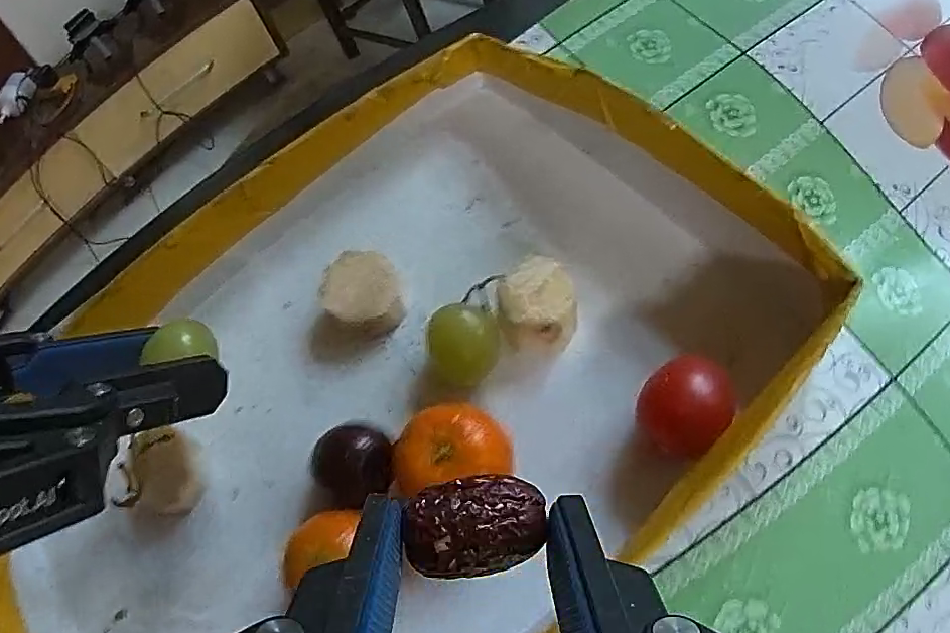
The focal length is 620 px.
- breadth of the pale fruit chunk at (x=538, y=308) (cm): 2.5
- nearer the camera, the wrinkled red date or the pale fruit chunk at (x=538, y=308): wrinkled red date
